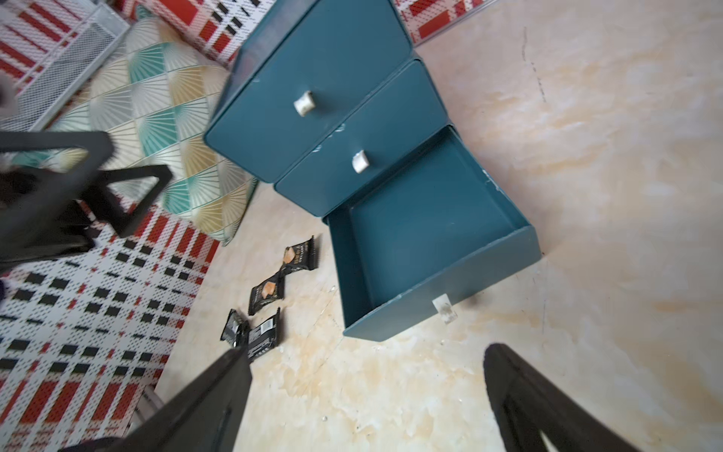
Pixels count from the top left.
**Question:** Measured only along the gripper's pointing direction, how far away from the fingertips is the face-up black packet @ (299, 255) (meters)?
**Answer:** 0.287 meters.

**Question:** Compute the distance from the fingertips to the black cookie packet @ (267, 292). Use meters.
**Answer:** 0.377 meters.

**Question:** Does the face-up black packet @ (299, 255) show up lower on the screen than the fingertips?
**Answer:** No.

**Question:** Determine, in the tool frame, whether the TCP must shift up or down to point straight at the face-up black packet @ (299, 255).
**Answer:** Down.

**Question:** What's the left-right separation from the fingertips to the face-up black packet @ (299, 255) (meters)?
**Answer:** 0.107 meters left.

